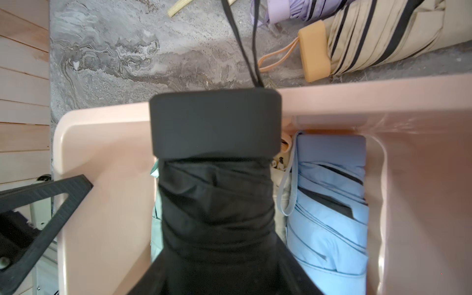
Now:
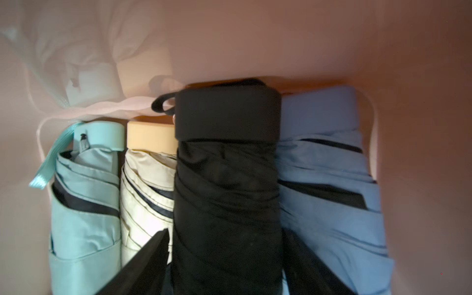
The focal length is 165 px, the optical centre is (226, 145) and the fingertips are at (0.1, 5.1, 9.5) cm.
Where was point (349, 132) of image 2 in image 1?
[354, 167]
